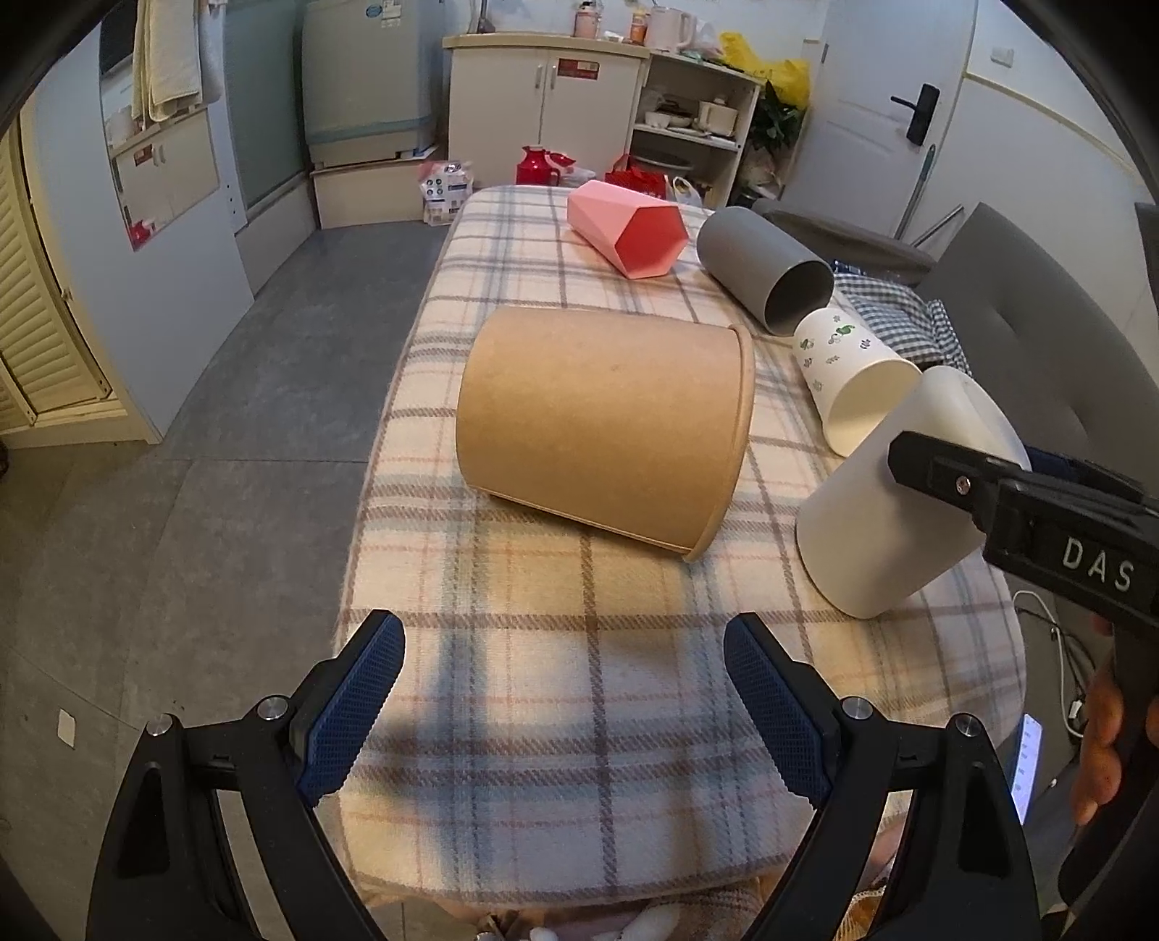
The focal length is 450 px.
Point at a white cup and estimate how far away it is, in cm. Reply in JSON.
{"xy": [855, 377], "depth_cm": 18.9}
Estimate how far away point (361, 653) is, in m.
0.086
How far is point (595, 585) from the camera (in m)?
0.170
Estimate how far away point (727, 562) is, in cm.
18.3
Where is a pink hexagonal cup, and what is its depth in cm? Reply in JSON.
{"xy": [637, 230], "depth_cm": 27.8}
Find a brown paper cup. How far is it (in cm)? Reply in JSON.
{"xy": [601, 420], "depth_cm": 12.8}
